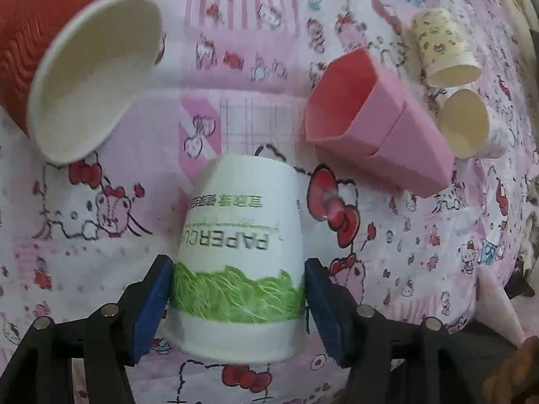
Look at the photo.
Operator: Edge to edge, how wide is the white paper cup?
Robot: About 5.5 cm.
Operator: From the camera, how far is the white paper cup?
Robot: About 9.1 cm.
